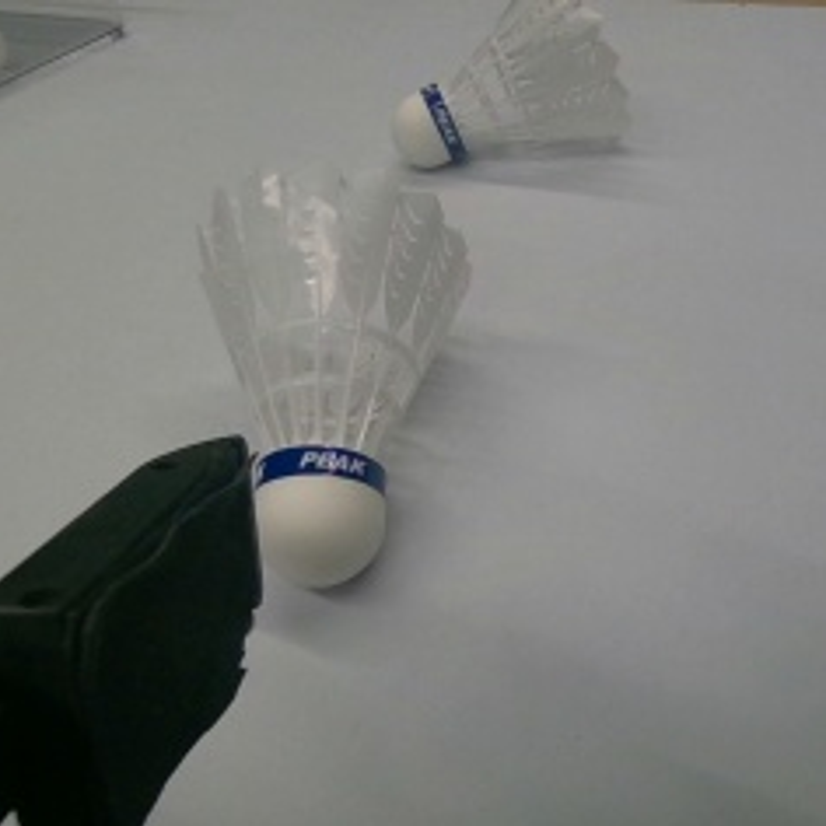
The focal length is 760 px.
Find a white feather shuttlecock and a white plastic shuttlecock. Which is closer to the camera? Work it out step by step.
White feather shuttlecock: pixel (537, 96), depth ≈ 25.5 cm
White plastic shuttlecock: pixel (330, 253), depth ≈ 15.2 cm
Comparison: 15.2 < 25.5
Answer: white plastic shuttlecock
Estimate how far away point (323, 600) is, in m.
0.15
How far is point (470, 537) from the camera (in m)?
0.16
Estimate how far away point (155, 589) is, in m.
0.07
